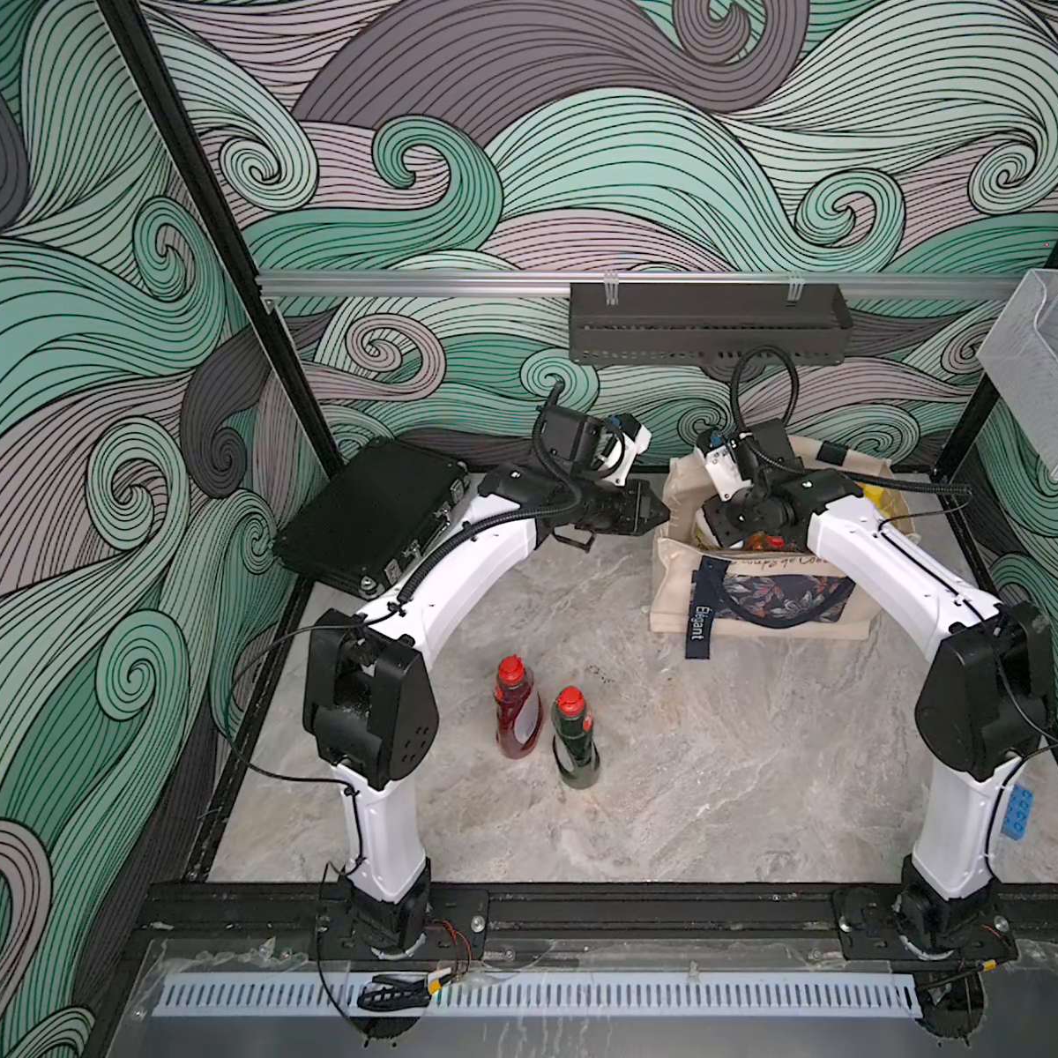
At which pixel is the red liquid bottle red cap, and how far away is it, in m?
(519, 716), 0.795 m
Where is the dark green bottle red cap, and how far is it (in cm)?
(577, 756), 76.4 cm
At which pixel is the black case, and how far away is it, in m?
(357, 507), 1.199 m
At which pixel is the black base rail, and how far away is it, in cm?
(193, 923), 76.3 cm
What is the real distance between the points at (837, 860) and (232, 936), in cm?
72.9
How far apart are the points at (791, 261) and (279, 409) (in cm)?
86.6
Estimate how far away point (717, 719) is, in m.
0.92
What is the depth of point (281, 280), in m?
0.97
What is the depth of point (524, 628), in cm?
101.7
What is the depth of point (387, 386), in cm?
113.8
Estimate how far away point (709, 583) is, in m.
0.85
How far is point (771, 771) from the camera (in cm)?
86.8
